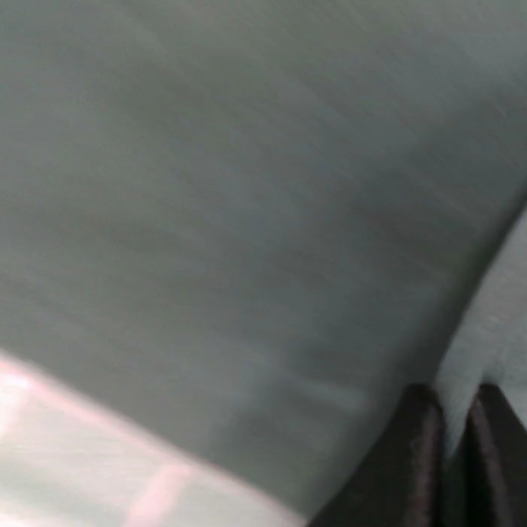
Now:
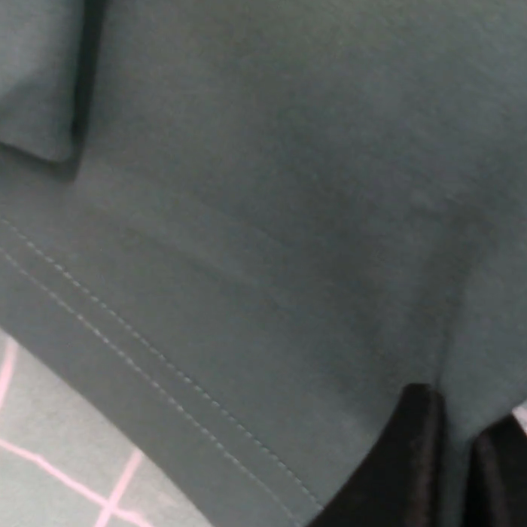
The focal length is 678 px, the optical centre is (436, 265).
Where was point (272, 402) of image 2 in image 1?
out of view
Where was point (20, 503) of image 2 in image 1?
out of view
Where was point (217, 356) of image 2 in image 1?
out of view
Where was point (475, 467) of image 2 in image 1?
on the gripper
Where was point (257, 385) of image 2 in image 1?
out of view
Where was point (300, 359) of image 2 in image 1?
out of view
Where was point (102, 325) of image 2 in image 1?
out of view
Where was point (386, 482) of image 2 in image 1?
on the gripper
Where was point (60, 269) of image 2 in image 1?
out of view
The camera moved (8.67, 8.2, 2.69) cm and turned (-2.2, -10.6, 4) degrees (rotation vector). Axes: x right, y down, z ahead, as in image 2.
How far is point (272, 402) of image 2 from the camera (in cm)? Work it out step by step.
Same point in image 1: out of view, so can't triangulate
Depth by eye ≈ 13.9 cm
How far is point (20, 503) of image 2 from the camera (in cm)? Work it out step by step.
Same point in image 1: out of view, so can't triangulate
Depth by eye ≈ 19.6 cm
